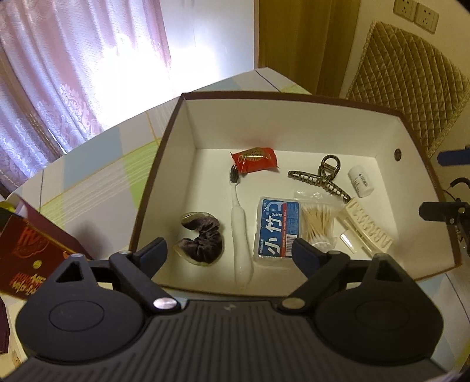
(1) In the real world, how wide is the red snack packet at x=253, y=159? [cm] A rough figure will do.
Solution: 3 centimeters
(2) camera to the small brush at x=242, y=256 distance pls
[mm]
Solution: 262 millimeters
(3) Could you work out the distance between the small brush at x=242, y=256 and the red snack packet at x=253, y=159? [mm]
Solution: 142 millimeters
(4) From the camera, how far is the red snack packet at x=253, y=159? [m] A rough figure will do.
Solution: 0.32 meters
